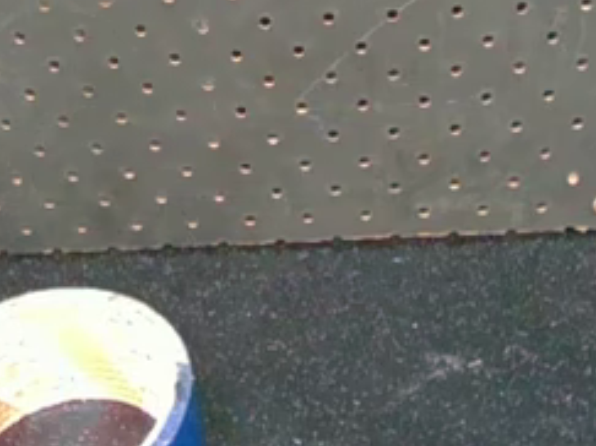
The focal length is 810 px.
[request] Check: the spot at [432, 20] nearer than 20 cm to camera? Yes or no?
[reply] no
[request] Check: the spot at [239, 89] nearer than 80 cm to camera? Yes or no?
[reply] yes
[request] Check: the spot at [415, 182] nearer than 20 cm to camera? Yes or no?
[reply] no
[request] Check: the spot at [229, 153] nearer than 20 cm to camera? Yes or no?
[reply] no
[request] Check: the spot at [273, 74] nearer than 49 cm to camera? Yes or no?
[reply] yes
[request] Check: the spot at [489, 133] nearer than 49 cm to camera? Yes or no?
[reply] yes
